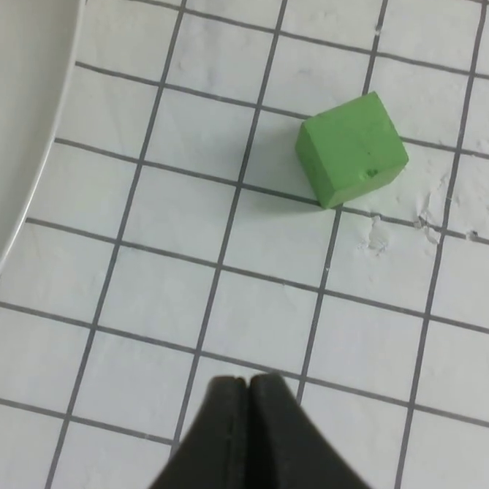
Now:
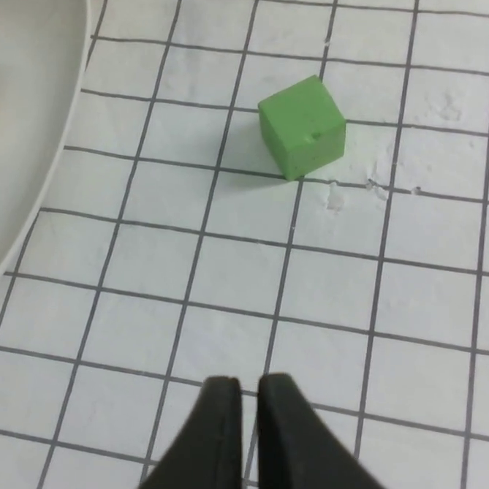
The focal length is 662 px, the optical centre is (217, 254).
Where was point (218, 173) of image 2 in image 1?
[241, 191]
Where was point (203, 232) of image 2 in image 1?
[221, 265]
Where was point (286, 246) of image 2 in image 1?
[318, 291]
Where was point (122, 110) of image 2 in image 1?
[123, 95]
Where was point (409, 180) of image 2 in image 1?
[465, 222]
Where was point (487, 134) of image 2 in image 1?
out of view
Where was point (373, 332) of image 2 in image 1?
[413, 405]
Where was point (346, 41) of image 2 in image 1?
[400, 31]
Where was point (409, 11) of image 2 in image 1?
[477, 1]
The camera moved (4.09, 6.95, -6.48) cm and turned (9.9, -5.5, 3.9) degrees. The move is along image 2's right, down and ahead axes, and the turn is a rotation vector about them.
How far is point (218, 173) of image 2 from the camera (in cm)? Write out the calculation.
Same point in image 1: (241, 191)
Lens distortion: small
Without the rotation = (241, 191) rotated by (-9.9, 5.5, -3.9) degrees = (305, 302)
Shift in y = 302 - 173 = 129 px
Pixels from centre = 302 - 254 = 48 px
Depth = (focal length * move down - pixels from centre * move ahead) / shift = (662 * 6.95 - 48 * (-6.48)) / 129 = (4600.9 - (-311.04)) / 129 = 4911.94 / 129 = 38.1 cm
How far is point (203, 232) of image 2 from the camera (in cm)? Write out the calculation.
Same point in image 1: (221, 265)
Lens distortion: small
Without the rotation = (221, 265) rotated by (-9.9, 5.5, -3.9) degrees = (290, 379)
Shift in y = 379 - 232 = 147 px
Pixels from centre = 379 - 254 = 125 px
Depth = (focal length * move down - pixels from centre * move ahead) / shift = (662 * 6.95 - 125 * (-6.48)) / 147 = (4600.9 - (-810)) / 147 = 5410.9 / 147 = 36.8 cm
